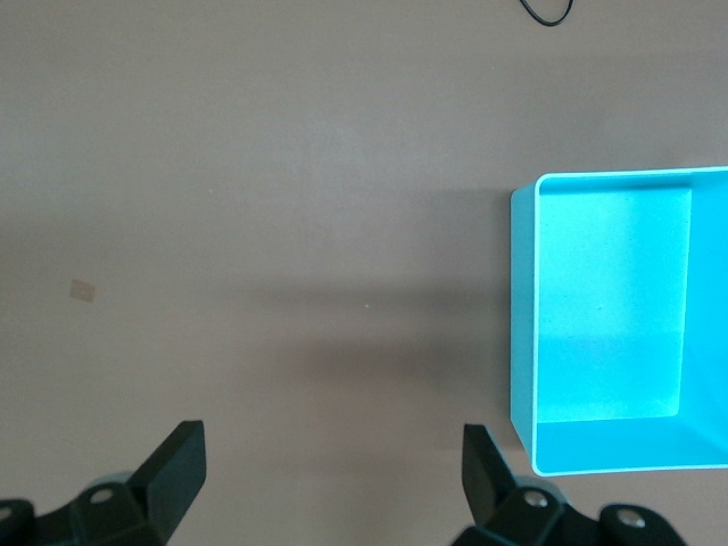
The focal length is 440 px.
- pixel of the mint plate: not in view
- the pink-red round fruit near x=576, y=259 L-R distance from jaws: not in this picture
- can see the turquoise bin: yes
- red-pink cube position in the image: no red-pink cube in view
